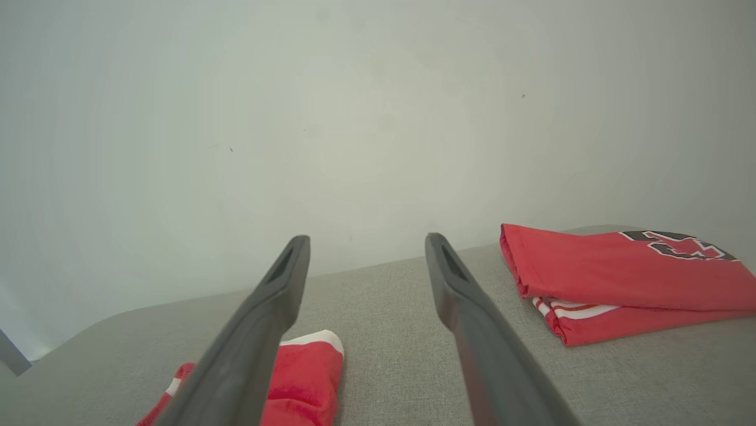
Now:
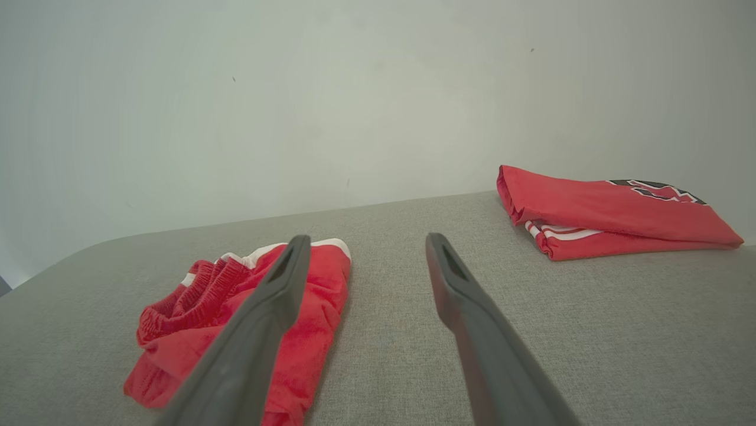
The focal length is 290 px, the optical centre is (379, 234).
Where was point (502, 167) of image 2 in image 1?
[503, 225]
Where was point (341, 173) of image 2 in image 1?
[341, 231]
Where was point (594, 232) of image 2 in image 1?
[611, 307]
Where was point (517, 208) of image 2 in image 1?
[523, 280]
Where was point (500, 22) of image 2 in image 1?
[487, 73]
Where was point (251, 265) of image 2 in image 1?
hidden
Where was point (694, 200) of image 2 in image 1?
[721, 254]
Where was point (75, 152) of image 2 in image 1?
[87, 228]
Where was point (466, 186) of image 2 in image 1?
[471, 234]
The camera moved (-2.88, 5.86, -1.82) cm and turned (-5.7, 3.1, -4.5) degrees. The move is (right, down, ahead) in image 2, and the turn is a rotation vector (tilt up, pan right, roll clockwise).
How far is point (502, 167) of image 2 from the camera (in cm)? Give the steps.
Match in image 1: (503, 225)
Lens distortion: small
Corrected for the turn = (503, 225) rotated by (5.7, -3.1, 4.5) degrees = (487, 206)
Disparity in y = 206 − 167 = 39 px
Pixels from centre = 206 − 234 = -28 px
Depth = (focal length × move down − pixels from centre × move ahead) / disparity = (290 × 5.86 − (-28) × (-1.82)) / 39 = (1699.4 − 50.96) / 39 = 1648.44 / 39 = 42.3 cm
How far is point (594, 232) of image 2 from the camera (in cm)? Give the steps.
Match in image 1: (611, 307)
Lens distortion: small
Corrected for the turn = (611, 307) rotated by (5.7, -3.1, 4.5) degrees = (577, 291)
Disparity in y = 291 − 232 = 59 px
Pixels from centre = 291 − 234 = 57 px
Depth = (focal length × move down − pixels from centre × move ahead) / disparity = (290 × 5.86 − 57 × (-1.82)) / 59 = (1699.4 − (-103.74)) / 59 = 1803.14 / 59 = 30.6 cm
